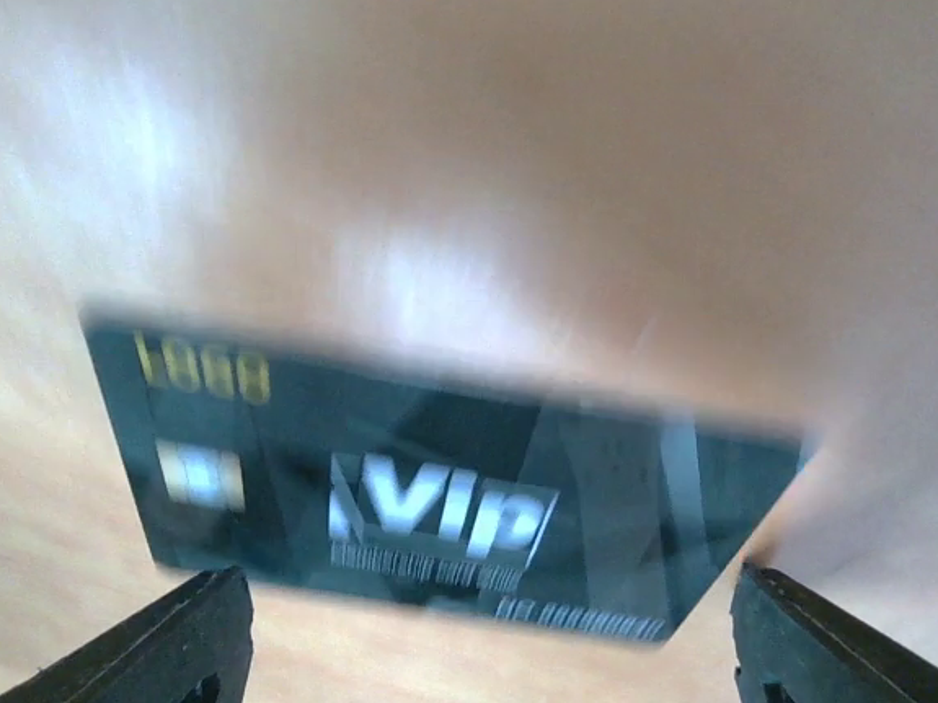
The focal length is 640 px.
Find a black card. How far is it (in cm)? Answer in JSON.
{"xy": [322, 473], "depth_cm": 8.4}
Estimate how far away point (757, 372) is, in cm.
6.8
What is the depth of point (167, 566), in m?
0.103
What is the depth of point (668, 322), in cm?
6.5
